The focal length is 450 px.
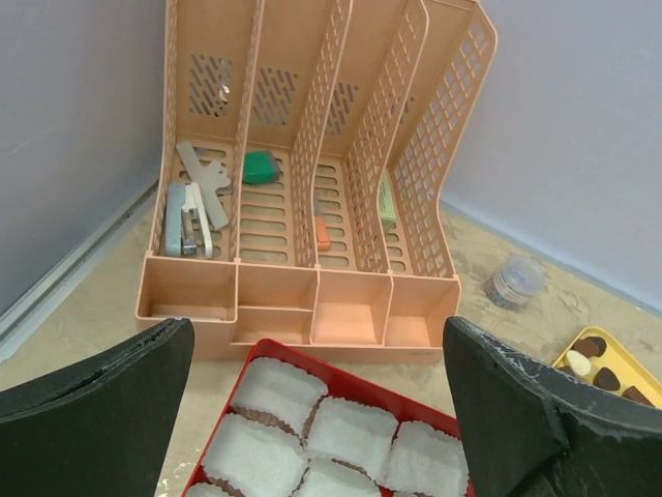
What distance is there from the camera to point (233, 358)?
448 mm

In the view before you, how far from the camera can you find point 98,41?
43.5 centimetres

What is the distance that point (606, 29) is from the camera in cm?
48.6

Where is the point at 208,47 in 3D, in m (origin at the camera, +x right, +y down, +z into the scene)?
(-0.139, -0.229, 0.508)

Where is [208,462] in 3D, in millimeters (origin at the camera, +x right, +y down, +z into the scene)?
(-106, 184, 382)

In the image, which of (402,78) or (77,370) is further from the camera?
(402,78)

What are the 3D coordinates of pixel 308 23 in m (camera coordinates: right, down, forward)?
(-0.024, -0.247, 0.489)

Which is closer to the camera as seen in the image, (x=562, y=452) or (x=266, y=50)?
(x=562, y=452)

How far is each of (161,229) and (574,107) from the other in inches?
20.54

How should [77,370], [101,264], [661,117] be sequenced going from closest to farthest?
[77,370] < [101,264] < [661,117]

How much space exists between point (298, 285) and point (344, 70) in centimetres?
27.3

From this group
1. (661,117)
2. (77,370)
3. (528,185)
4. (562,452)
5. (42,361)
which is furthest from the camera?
(528,185)

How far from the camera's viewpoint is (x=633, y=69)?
1.648ft

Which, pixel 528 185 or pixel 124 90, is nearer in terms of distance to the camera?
pixel 124 90

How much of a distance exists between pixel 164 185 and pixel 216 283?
0.441 ft

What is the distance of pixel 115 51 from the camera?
1.512 feet

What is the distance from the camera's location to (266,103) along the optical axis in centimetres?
57.4

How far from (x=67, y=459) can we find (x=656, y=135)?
2.194ft

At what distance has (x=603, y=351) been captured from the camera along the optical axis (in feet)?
1.923

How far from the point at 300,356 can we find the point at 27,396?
0.360 m

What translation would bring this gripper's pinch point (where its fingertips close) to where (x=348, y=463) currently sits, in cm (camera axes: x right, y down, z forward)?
(2.1, 17.4, 26.4)

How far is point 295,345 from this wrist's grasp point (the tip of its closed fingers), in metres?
0.308

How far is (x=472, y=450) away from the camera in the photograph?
0.116 m

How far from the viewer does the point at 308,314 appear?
0.454m

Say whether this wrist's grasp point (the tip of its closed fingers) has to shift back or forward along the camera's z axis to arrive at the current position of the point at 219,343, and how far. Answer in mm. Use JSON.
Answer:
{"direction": "forward", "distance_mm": 273}

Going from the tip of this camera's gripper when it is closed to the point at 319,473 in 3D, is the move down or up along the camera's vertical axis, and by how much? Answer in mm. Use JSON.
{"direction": "down", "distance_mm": 179}
